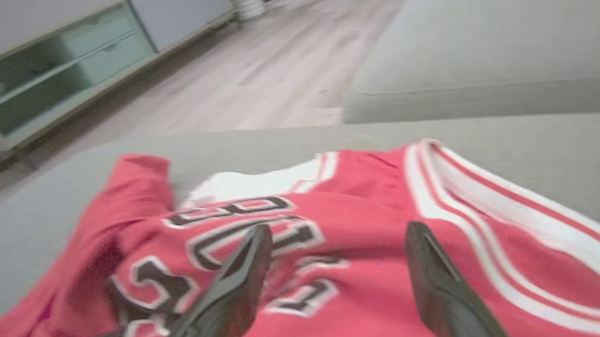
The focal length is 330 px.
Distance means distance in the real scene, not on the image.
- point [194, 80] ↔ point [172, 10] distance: 592 mm
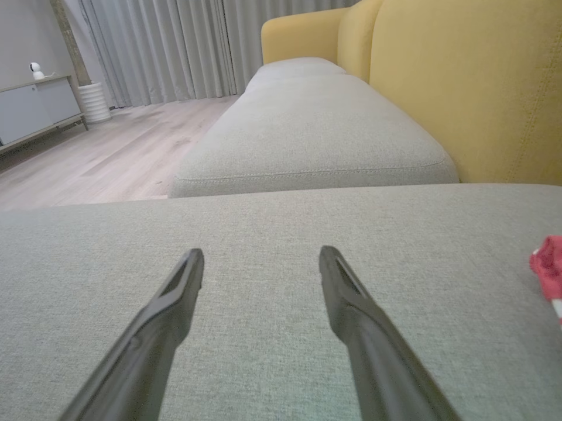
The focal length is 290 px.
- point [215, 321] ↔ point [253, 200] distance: 198 mm
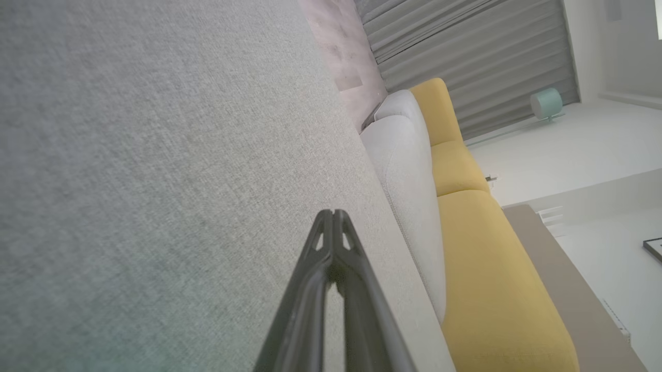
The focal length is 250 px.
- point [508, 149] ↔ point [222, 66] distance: 3075 mm
